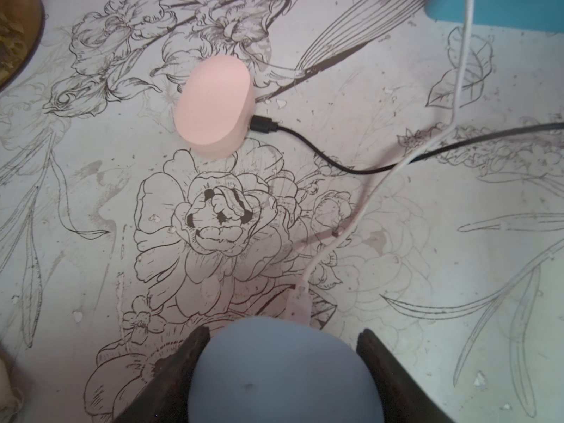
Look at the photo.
### In a straight line, how far is the grey-blue headset case near (283, 377) from the fingertips?
(A) 2.7 cm
(B) 1.4 cm
A

